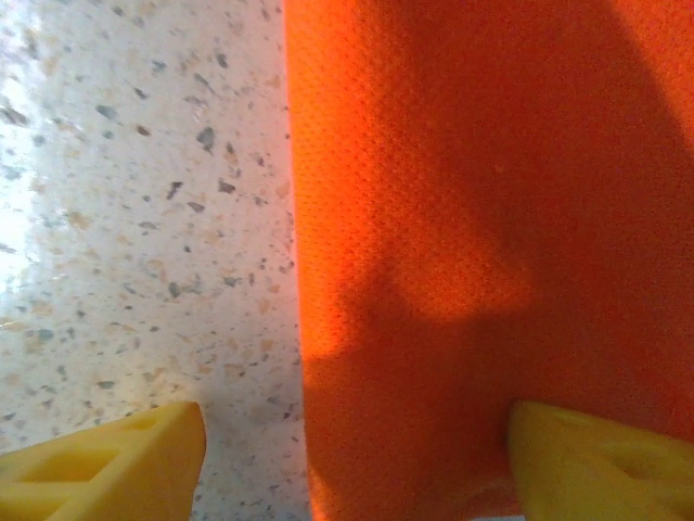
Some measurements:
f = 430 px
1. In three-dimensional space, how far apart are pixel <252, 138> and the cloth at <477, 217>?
Measured in 3D, the distance from pixel <252, 138> to the cloth at <477, 217> is 4.8 cm.
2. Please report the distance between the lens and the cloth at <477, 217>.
Seen from the camera, the cloth at <477, 217> lies at a depth of 8.6 cm.
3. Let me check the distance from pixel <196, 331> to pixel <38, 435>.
Pixel <38, 435> lies at a distance from pixel <196, 331> of about 4.1 cm.
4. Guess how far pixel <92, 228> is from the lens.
From the look of it, pixel <92, 228> is 8.3 cm from the camera.
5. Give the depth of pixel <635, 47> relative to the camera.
The distance between the lens and pixel <635, 47> is 8.5 cm.
